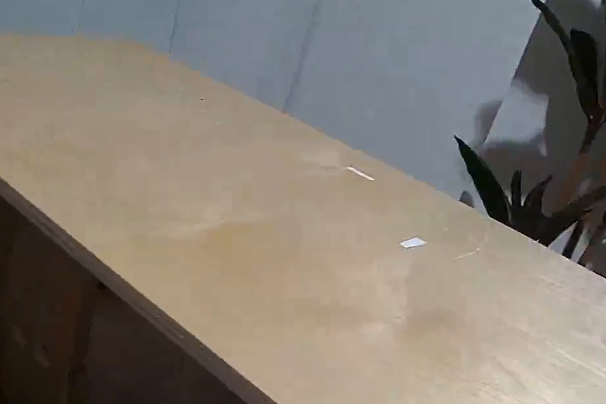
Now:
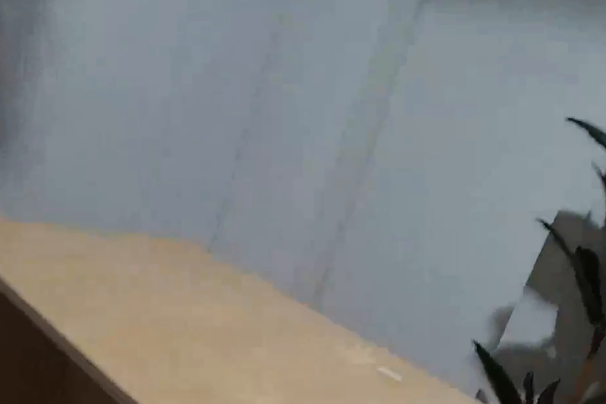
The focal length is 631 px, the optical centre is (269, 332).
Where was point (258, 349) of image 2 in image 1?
[205, 153]
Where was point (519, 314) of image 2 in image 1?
[507, 108]
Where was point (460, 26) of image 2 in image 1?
out of view
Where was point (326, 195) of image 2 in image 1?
out of view
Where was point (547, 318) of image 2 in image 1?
[538, 111]
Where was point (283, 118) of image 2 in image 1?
out of view
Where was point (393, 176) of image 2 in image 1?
out of view
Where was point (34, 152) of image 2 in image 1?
out of view
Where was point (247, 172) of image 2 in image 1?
out of view
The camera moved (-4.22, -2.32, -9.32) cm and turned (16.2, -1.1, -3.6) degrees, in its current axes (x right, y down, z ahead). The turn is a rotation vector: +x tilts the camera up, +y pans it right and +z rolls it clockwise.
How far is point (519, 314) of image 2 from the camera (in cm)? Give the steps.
Match in image 1: (507, 108)
Lens distortion: too large to triangulate
Depth ≈ 175.1 cm
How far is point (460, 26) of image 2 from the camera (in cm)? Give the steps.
Match in image 1: out of view, so can't triangulate
Depth ≈ 205.3 cm
